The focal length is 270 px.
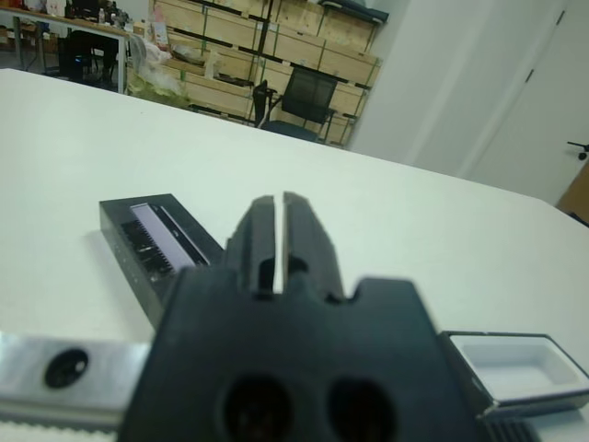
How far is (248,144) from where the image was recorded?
0.499m

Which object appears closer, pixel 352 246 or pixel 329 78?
pixel 352 246

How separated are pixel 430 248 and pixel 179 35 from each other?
2.970 metres

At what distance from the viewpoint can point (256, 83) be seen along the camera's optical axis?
101.73 inches

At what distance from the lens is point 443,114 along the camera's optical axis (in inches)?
100.55

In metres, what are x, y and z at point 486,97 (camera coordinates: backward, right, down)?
(-2.469, 1.912, -1.150)

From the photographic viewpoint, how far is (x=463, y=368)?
0.159 m

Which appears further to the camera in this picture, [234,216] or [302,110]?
[302,110]

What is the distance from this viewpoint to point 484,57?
91.43 inches

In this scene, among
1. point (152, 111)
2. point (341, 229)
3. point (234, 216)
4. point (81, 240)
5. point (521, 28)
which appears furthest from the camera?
point (521, 28)

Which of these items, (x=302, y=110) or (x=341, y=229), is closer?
(x=341, y=229)

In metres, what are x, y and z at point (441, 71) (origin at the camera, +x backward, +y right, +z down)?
(-2.397, 1.447, -1.340)

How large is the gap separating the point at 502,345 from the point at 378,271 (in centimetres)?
10.2

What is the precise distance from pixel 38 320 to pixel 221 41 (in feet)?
9.701

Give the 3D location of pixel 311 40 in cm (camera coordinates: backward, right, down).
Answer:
(-235.8, 28.8, -158.5)

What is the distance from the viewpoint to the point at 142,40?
220.4 cm

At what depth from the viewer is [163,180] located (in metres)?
0.298

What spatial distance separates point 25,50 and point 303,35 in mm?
3147

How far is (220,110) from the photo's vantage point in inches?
98.75

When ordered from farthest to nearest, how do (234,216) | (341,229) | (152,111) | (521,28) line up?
(521,28) > (152,111) > (341,229) > (234,216)

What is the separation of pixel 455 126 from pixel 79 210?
3154 mm

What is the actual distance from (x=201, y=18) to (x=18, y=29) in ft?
6.799

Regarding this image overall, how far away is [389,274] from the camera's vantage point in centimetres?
25.6
